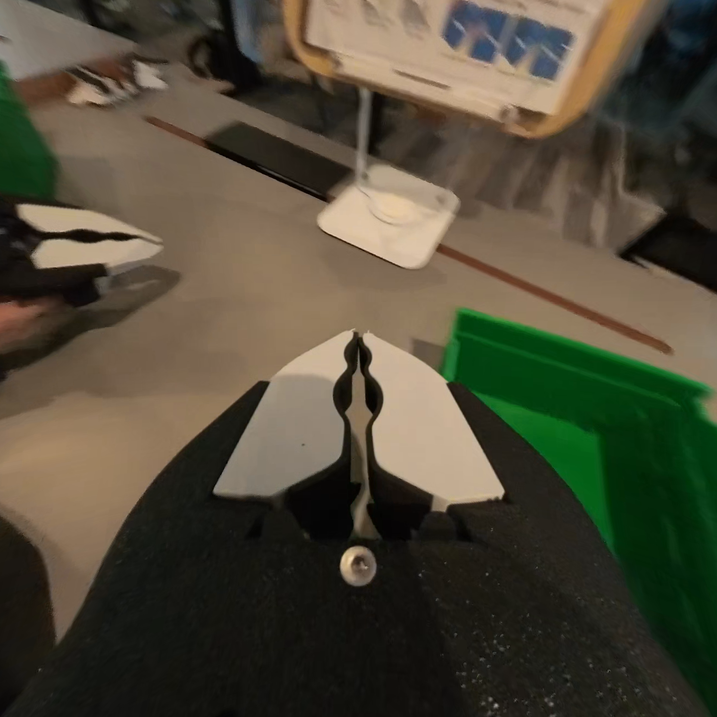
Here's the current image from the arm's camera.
Question: Please report the distance between the lens and the surface at <272, 22>. A rough figure will do.
Answer: About 2.9 metres.

Question: Now determine: the surface at <204, 38> or the surface at <253, 108>, which is farther from the camera?
Answer: That would be the surface at <204, 38>.

Question: How far apart are the surface at <272, 22> and the surface at <253, 108> in real space, point to point? A rough figure will do.
Answer: They're about 3.7 metres apart.

Question: Please tell me the depth of the surface at <143, 131> as seen from the camera. A rough figure will do.
Answer: Roughly 0.5 metres.

Question: How much more remote from the camera is the surface at <577, 226> than the surface at <352, 180>? A rough figure will do.
Answer: Around 1.2 metres deeper.

Question: Find the real distance, not the image one, between the surface at <143, 131> and the surface at <352, 180>. A rough figure will do.
Answer: roughly 0.4 metres

